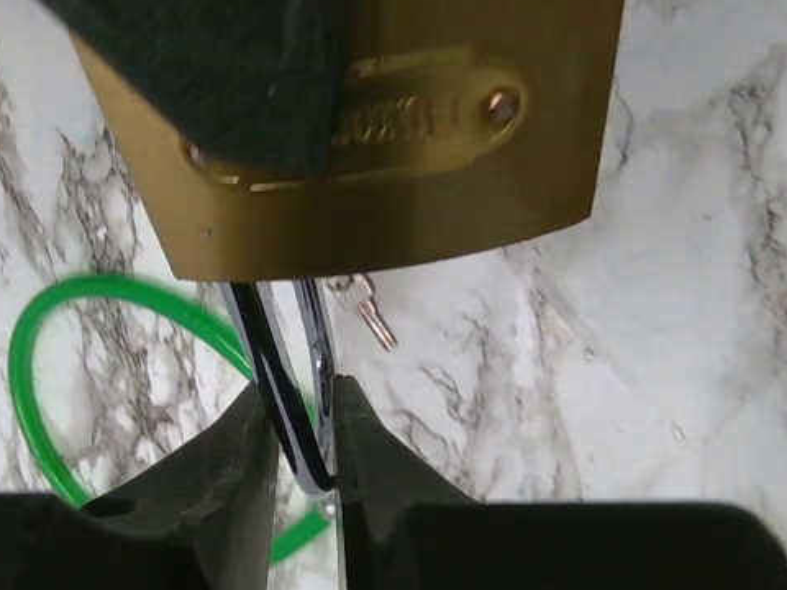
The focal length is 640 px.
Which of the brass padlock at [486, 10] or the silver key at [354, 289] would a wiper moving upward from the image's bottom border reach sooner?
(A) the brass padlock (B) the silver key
B
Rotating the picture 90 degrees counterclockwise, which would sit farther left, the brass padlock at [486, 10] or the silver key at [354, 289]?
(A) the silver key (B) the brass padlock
B
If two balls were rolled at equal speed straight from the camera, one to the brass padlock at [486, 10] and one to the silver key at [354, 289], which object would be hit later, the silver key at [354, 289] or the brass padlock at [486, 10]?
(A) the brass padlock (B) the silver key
B
